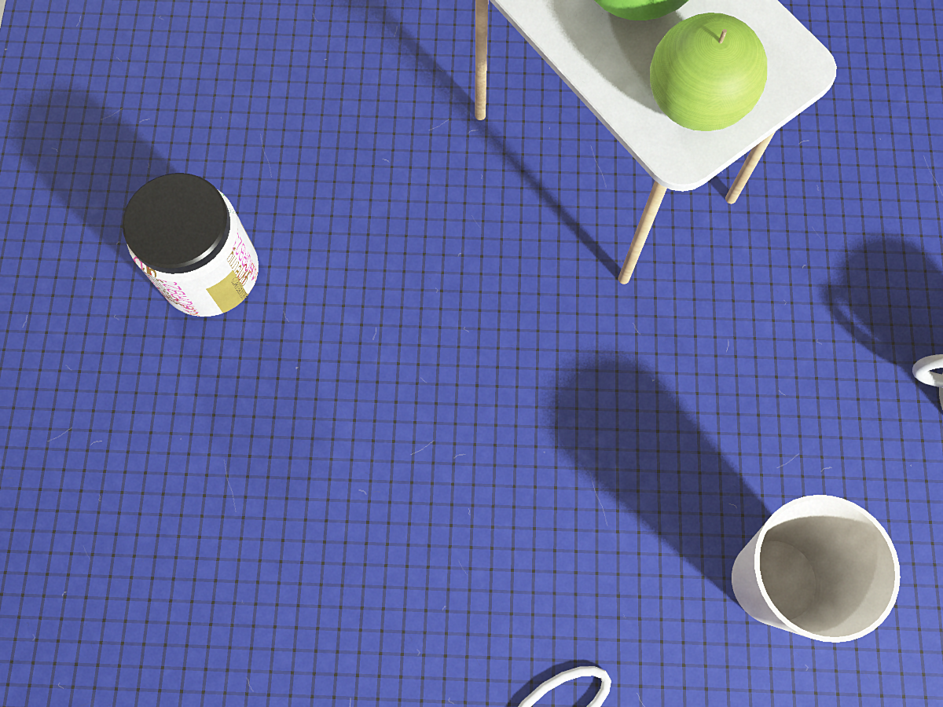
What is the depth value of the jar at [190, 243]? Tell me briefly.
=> The depth of the jar at [190, 243] is 28.0 inches.
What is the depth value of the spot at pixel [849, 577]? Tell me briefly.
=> The depth of the spot at pixel [849, 577] is 27.1 inches.
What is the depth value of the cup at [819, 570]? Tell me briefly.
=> The depth of the cup at [819, 570] is 28.8 inches.
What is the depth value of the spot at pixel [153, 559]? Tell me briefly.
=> The depth of the spot at pixel [153, 559] is 29.4 inches.
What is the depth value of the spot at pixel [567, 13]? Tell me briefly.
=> The depth of the spot at pixel [567, 13] is 25.6 inches.
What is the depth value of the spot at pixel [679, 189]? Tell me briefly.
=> The depth of the spot at pixel [679, 189] is 24.4 inches.
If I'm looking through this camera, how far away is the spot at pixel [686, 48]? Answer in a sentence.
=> Judging by eye, the spot at pixel [686, 48] is 22.6 inches from the camera.
